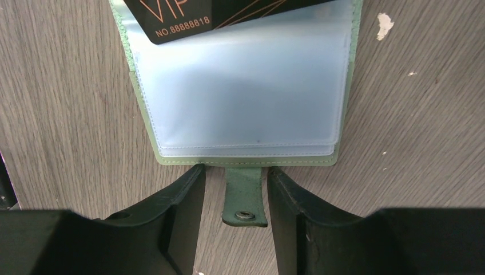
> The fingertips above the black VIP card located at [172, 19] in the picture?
No.
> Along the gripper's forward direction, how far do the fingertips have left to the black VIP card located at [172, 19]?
18 millimeters or so.
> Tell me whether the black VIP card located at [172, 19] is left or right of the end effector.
From what I can see, left.
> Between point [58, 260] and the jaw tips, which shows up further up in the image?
The jaw tips are further up in the image.
